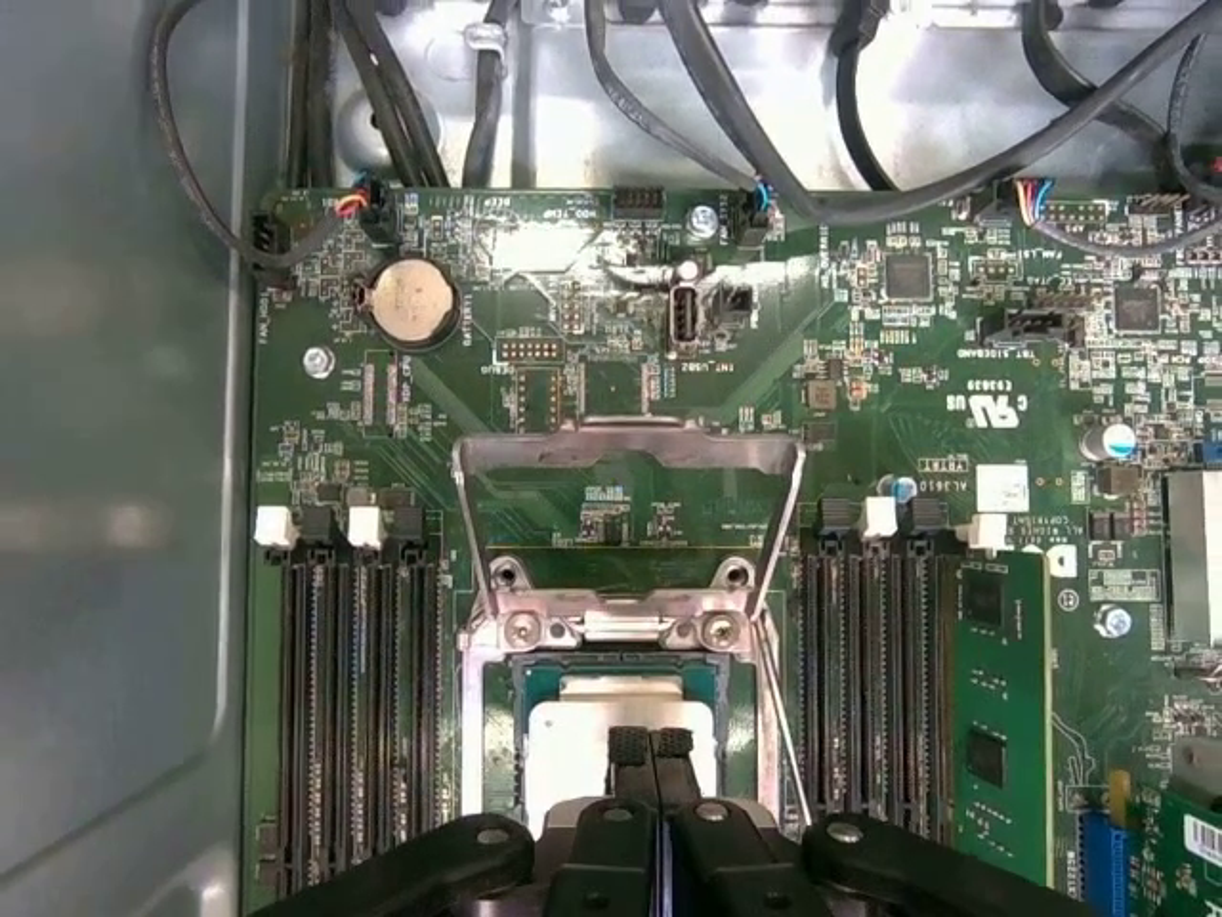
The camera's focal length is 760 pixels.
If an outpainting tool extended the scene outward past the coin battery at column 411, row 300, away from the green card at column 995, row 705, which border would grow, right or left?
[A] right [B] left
[B] left
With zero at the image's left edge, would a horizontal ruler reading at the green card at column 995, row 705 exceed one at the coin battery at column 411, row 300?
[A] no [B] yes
[B] yes
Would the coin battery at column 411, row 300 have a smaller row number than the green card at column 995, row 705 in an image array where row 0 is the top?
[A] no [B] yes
[B] yes
